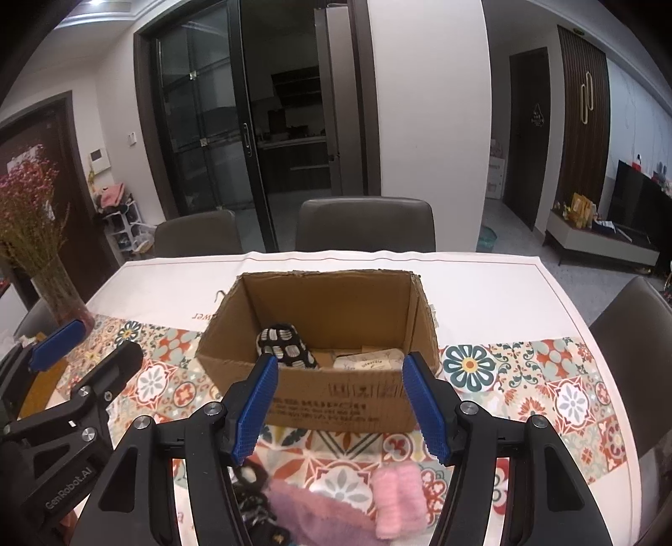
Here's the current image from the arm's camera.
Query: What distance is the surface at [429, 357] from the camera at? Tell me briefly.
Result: Measured from the camera, the surface at [429, 357] is 0.226 m away.
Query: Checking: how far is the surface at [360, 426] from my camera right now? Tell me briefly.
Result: Relative to the camera, the surface at [360, 426] sits at a depth of 0.277 m.
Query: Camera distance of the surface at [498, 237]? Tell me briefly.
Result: In camera coordinates, the surface at [498, 237] has a depth of 2.131 m.
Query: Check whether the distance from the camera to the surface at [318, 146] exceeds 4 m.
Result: Nope
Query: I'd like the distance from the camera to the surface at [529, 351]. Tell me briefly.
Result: Looking through the camera, the surface at [529, 351] is about 0.355 m away.
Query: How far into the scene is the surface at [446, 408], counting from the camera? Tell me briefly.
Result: In camera coordinates, the surface at [446, 408] has a depth of 0.077 m.
